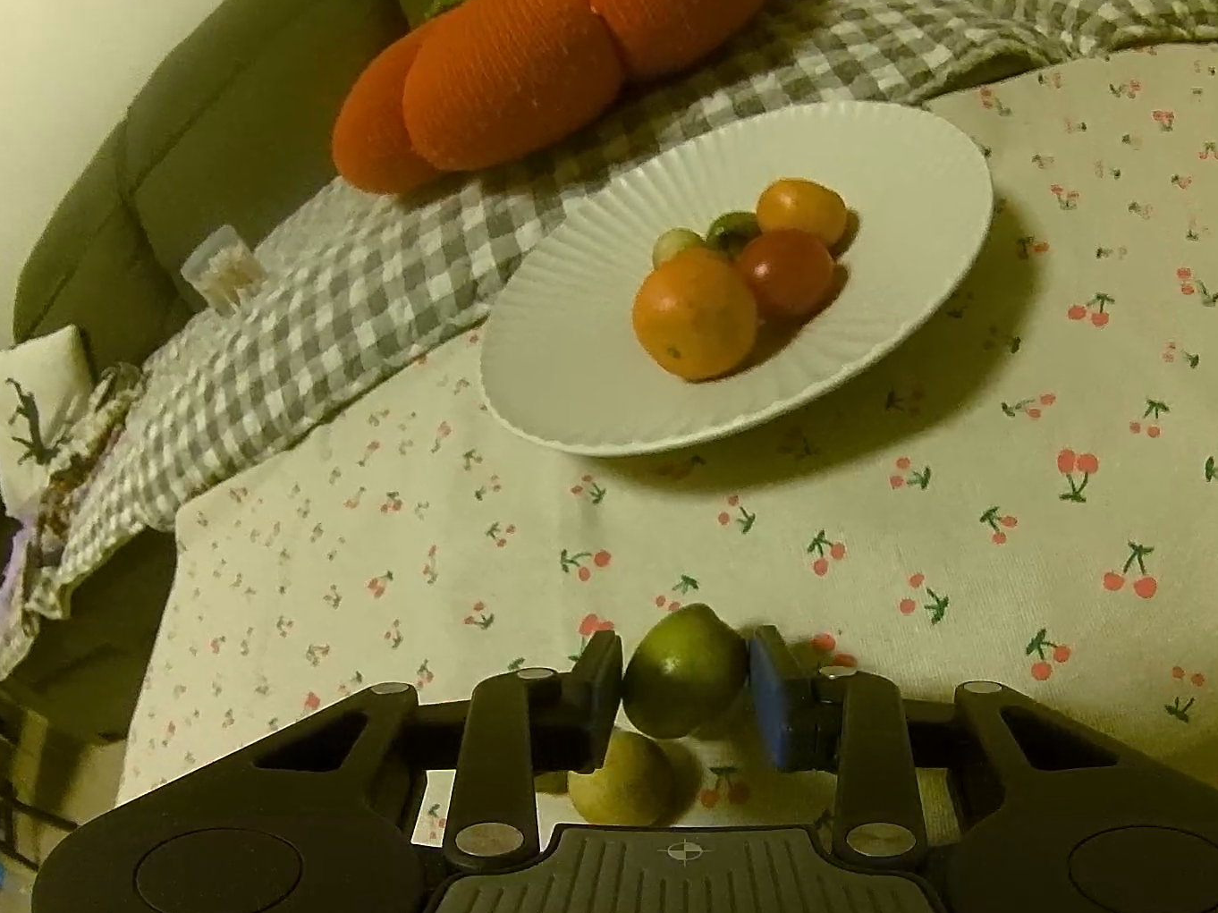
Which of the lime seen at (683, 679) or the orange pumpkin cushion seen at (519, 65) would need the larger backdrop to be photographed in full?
the orange pumpkin cushion
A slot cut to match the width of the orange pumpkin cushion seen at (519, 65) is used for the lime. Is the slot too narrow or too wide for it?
too wide
